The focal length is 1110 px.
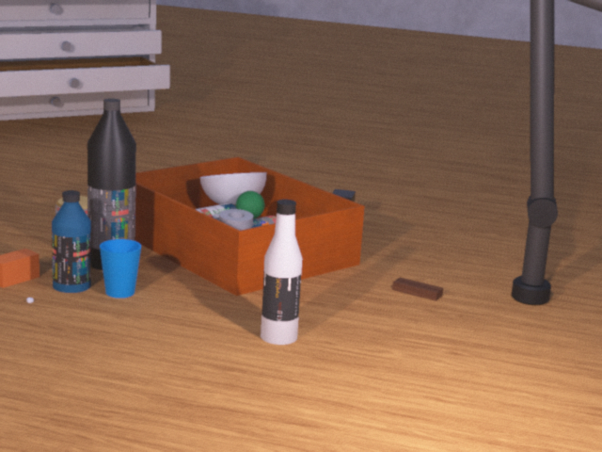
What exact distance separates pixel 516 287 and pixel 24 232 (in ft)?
3.193

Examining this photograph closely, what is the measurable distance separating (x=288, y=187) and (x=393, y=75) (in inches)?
73.79

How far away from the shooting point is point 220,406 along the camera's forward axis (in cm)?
158.1

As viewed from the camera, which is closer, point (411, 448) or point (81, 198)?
point (411, 448)

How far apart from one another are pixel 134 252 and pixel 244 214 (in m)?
0.296

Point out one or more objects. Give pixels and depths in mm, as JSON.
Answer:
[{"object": "ball", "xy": [251, 202], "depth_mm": 2154}, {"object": "bottle", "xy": [111, 180], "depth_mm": 1997}]

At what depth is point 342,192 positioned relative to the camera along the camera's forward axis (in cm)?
237.5

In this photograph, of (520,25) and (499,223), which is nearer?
(499,223)

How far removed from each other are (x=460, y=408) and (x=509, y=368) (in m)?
0.172

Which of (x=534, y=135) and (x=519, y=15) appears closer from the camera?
(x=534, y=135)

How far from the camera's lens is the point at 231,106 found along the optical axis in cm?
341.5

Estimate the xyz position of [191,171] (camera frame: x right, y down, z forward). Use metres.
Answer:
(-0.230, -0.113, 2.329)

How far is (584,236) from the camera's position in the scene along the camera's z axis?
2408 mm

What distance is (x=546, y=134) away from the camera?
75.85 inches

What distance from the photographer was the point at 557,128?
3.395 m

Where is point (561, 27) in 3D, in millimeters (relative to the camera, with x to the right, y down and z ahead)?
(1168, -889, 4992)

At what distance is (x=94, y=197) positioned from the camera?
79.34 inches

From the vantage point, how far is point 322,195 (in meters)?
2.204
